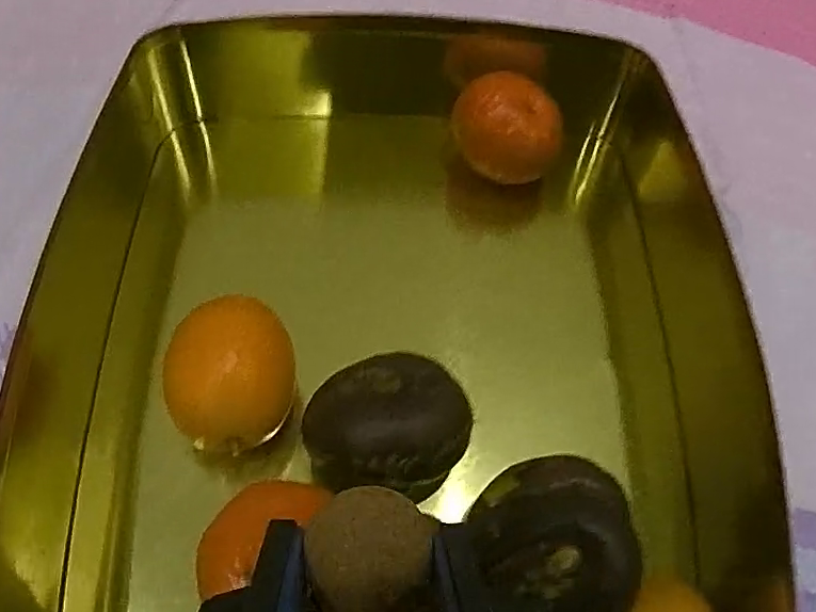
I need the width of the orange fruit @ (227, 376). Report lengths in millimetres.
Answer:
33
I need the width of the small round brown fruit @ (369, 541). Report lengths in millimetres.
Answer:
24
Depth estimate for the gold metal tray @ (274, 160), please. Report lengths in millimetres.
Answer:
222
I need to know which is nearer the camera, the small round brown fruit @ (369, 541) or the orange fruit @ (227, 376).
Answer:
small round brown fruit
